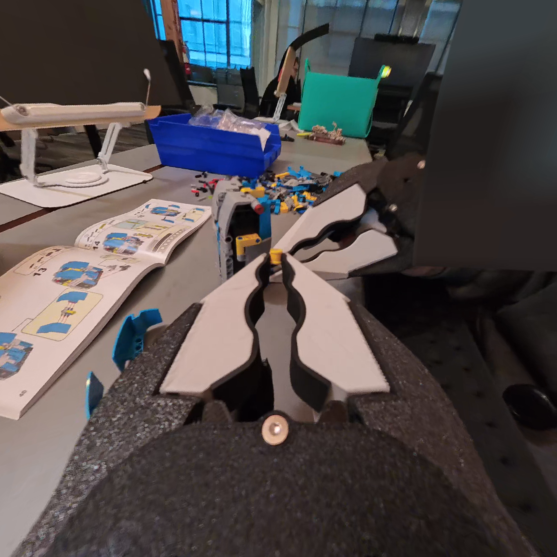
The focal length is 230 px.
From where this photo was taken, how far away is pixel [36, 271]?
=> Maybe 24.7 centimetres.
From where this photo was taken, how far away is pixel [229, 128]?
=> Maybe 60.4 centimetres.
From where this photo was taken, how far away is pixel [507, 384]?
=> Maybe 22.5 centimetres.
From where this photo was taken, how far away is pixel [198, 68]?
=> Maybe 475.8 centimetres.
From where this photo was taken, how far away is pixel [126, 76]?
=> Maybe 43.1 centimetres.
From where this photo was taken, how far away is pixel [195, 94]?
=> Maybe 446.2 centimetres.
